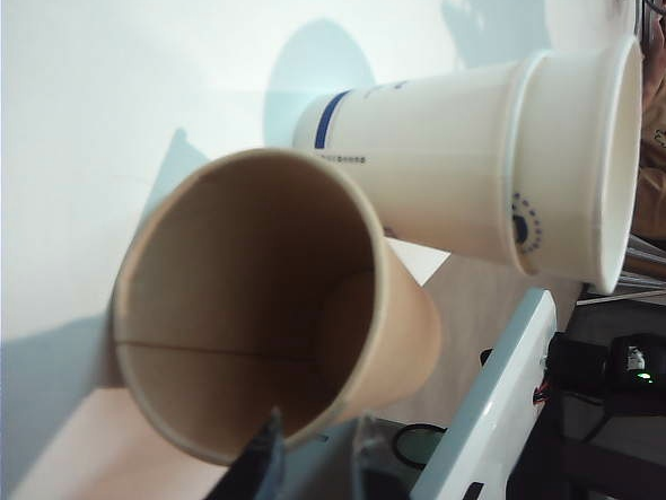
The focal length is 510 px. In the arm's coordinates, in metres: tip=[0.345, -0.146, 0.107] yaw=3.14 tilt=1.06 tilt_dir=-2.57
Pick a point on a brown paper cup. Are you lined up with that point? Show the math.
Brown paper cup: at (266, 296)
Going straight down, the gripper lands at: (133, 375)
Error right in the picture: about 0.055 m
Error up in the picture: about 0.013 m
Picture right, in the arm's axes = (cos(yaw), sin(yaw)) = (cos(3.14), sin(3.14)) = (-1.000, 0.002)
Picture up, in the arm's axes = (-sin(yaw), cos(yaw)) = (-0.002, -1.000)
Move = error right * picture right + error up * picture up = 0.055 * (-1.000, 0.002) + 0.013 * (-0.002, -1.000) = (-0.055, -0.013) m
New position = tip + move = (0.345, -0.146) + (-0.055, -0.013) = (0.290, -0.159) m
Distance to move = sqrt((-0.055)^2 + (-0.013)^2) = 0.057 m
Lined up (within 0.02 m)? 0.057 >= 0.02, so no
